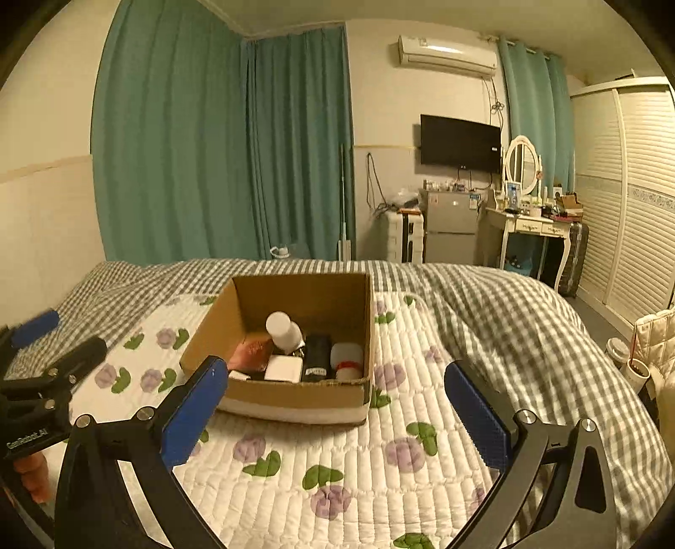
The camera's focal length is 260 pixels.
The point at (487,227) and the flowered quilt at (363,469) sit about 2.18 m from each other.
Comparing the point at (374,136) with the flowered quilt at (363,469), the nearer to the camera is the flowered quilt at (363,469).
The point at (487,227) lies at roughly 1.89 m from the camera.
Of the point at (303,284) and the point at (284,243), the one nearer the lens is the point at (303,284).
